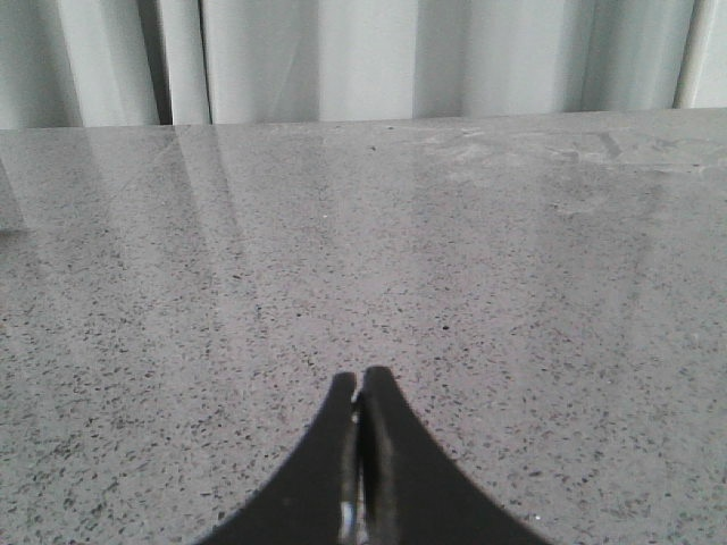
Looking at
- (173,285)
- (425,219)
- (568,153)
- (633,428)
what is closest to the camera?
(633,428)

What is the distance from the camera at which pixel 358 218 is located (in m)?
0.39

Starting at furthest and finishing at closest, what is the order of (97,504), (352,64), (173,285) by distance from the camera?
(352,64), (173,285), (97,504)

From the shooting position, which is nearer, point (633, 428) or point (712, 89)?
point (633, 428)

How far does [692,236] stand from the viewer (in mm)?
352

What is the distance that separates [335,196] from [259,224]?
7.1cm

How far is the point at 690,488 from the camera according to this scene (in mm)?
187

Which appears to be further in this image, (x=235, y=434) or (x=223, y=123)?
(x=223, y=123)

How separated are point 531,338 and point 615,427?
0.192 ft

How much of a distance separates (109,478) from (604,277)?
0.847 ft

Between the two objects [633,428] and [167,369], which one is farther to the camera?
[167,369]

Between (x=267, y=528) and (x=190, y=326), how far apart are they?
23.0cm

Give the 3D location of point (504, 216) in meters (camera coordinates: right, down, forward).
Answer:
(0.101, -0.030, 0.390)

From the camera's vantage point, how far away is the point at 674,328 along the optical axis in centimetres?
26.6

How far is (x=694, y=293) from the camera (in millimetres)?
293

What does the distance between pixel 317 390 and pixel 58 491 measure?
0.10 meters

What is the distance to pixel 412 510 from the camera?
0.07 metres

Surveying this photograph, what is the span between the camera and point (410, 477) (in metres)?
0.07

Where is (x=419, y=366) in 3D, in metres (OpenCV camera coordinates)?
(0.027, 0.047, 0.247)

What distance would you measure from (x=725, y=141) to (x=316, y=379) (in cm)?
48.5

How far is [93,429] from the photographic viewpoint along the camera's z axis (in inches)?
8.63

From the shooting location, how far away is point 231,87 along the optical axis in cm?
62.2

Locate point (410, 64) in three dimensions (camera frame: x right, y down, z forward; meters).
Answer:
(0.056, -0.214, 0.615)
